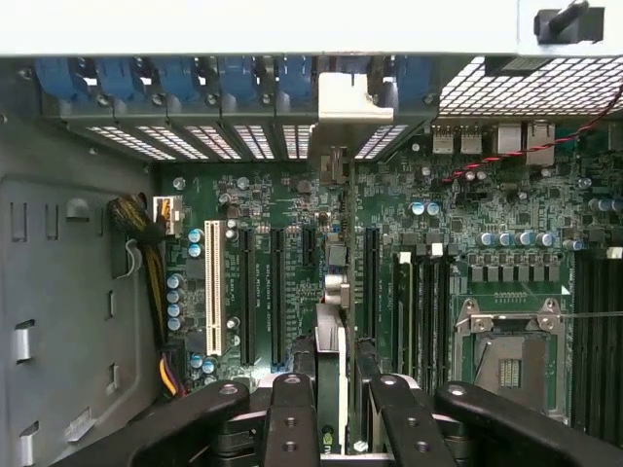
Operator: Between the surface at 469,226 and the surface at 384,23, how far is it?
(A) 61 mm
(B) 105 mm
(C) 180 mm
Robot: (C)
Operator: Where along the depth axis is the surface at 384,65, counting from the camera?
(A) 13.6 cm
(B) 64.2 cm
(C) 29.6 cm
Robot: (A)
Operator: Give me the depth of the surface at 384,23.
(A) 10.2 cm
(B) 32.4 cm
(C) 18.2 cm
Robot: (A)
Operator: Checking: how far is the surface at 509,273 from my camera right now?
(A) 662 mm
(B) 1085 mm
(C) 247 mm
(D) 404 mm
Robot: (C)
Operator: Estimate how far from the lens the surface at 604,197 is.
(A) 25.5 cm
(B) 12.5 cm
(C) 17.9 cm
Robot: (A)
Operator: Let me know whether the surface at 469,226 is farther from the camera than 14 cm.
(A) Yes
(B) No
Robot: (A)
